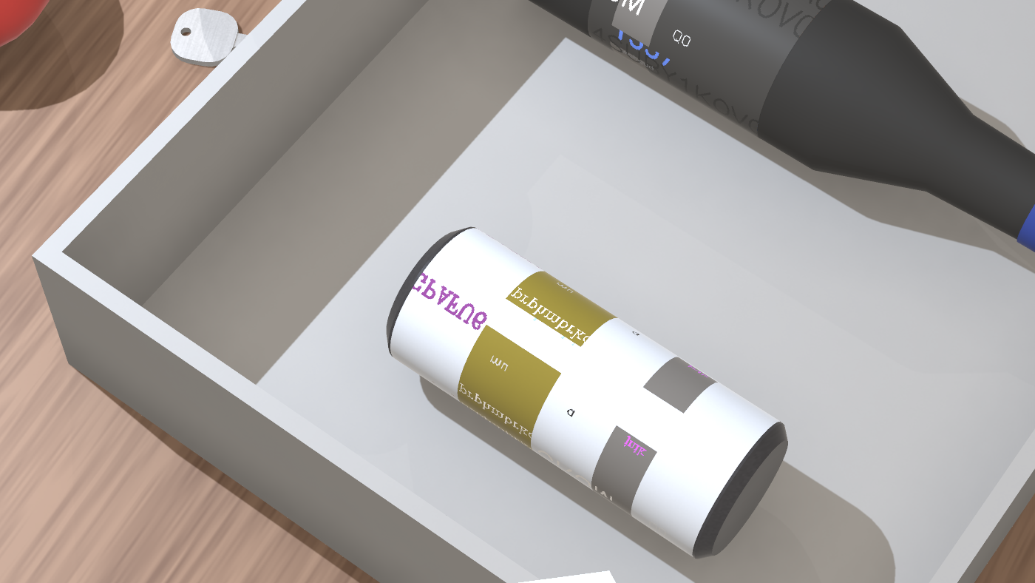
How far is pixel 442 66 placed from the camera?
0.858 m

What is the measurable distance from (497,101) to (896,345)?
176mm

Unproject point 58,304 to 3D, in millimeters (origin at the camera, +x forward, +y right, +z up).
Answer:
(751, -153, -4)

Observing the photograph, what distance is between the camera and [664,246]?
2.689ft

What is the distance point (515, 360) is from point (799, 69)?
15.1cm

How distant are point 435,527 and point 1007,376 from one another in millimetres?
230

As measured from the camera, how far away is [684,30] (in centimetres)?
80.8

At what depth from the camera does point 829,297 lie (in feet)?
2.657

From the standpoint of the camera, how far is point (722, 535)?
735 mm

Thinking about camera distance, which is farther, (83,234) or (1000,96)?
(1000,96)

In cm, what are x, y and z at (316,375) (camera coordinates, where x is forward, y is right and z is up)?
(79.1, -7.0, -2.9)

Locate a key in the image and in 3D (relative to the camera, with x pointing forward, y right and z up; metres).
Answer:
(205,37), at (0.863, -0.120, 0.097)

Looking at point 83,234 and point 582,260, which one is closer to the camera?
point 83,234

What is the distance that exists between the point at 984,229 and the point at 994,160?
4.5 cm

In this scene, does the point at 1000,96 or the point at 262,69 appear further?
the point at 1000,96

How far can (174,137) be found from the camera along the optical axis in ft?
2.476

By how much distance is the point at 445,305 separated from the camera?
2.456 feet

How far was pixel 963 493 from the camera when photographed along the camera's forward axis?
0.773 meters
